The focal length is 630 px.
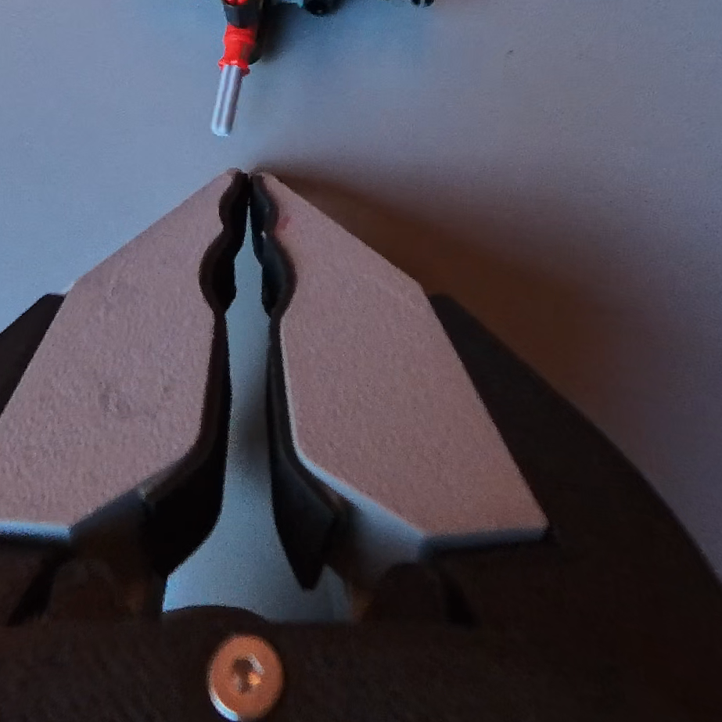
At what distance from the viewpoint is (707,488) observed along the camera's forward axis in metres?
0.146

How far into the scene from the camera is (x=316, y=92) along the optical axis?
14.8 cm

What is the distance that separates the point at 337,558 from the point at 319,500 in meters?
0.011

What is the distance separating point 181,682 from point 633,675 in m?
0.038

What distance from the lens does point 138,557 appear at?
0.236 ft

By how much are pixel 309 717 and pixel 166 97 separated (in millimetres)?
141

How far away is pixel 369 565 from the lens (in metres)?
0.076

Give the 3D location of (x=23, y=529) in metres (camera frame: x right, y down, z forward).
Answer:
(-0.035, 0.017, 0.064)

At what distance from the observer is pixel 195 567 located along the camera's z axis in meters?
0.145

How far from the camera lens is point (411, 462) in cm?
7.7

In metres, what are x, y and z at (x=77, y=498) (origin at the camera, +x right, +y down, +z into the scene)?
(-0.031, 0.014, 0.067)

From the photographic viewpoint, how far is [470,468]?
0.254ft

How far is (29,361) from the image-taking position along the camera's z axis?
79 millimetres

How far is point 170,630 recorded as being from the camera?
0.056 m

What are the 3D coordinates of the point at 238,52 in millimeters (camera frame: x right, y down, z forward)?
(-28, -70, 130)
